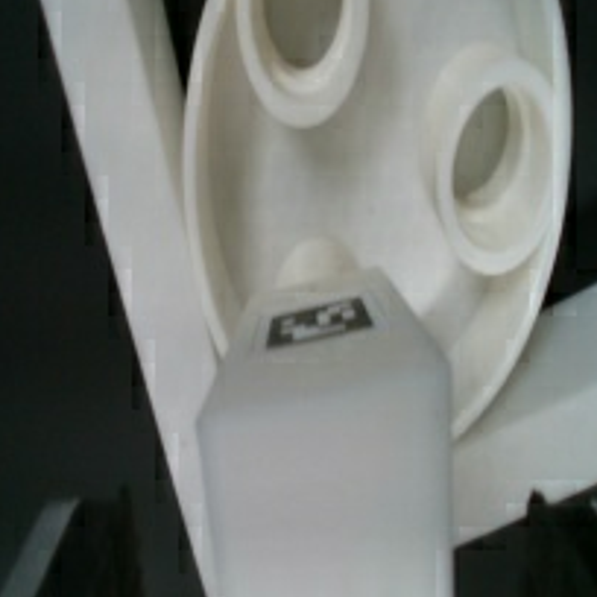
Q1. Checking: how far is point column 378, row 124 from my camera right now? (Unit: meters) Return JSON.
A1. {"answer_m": 0.14}

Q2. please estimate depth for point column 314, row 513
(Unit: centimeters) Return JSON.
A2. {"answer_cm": 7}

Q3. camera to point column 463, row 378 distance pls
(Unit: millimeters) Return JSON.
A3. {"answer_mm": 146}

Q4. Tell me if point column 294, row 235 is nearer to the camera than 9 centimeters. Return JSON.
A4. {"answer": false}

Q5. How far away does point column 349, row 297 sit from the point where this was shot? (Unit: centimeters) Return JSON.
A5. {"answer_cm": 11}

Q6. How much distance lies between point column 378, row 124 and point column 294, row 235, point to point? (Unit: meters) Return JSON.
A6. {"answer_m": 0.03}

